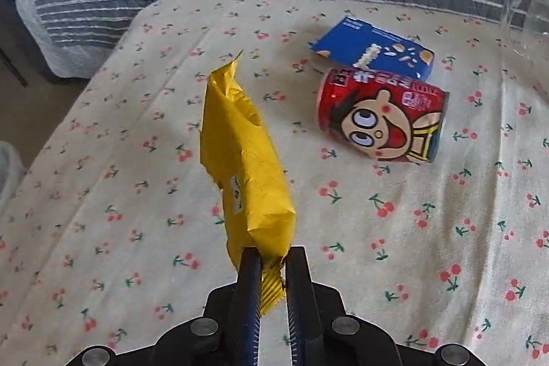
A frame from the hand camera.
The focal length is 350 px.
Q: What's the minimum gripper opening that fits around the red can? Give it in centimetres. Answer in a sentence.
A: Width-wise, the red can comes in at 5.6cm.
Q: So which is further, the yellow wrapper or the blue box? Answer in a sentence.
A: Of the pair the yellow wrapper and the blue box, the one farther out is the blue box.
Q: what depth is the red can at
Give it in centimetres. Answer in a sentence.
A: The range from the camera to the red can is 21.1cm.
